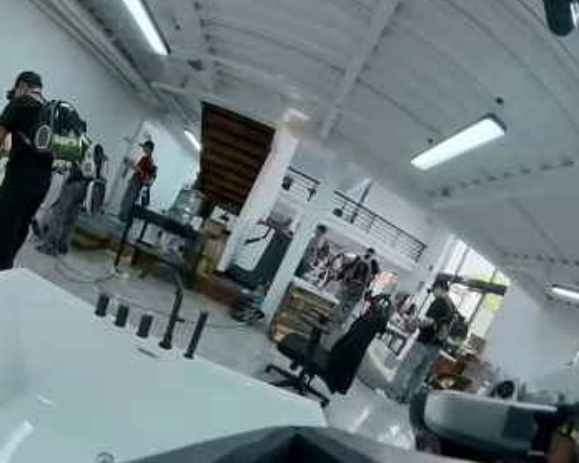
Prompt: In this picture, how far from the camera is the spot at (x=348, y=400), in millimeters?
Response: Looks like 2005 mm.

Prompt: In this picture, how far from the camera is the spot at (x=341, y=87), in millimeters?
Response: Looks like 2288 mm.

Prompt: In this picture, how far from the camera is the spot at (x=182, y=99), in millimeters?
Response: Looks like 3948 mm.

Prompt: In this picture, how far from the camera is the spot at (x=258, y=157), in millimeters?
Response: Looks like 4336 mm.

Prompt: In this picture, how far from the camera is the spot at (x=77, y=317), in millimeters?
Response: Looks like 733 mm.

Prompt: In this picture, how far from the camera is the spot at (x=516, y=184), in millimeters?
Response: Looks like 1961 mm.

